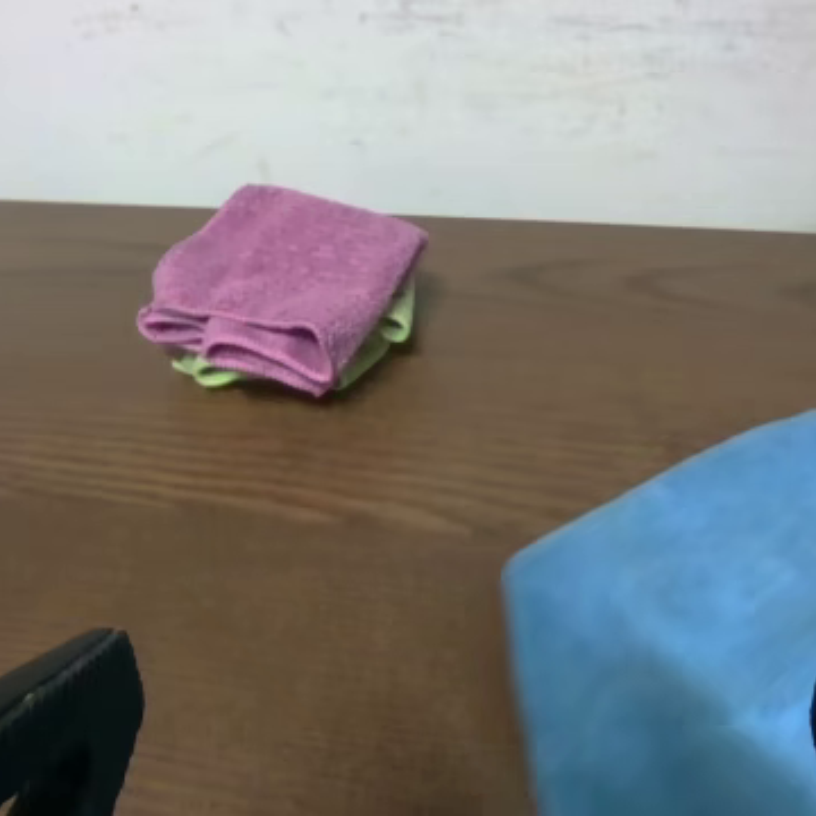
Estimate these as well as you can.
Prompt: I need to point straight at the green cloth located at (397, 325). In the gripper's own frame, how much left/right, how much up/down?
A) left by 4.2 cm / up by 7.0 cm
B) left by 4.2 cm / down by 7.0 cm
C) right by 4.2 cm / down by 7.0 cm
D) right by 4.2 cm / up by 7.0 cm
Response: B

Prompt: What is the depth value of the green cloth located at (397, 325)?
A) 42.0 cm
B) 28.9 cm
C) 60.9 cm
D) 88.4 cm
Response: A

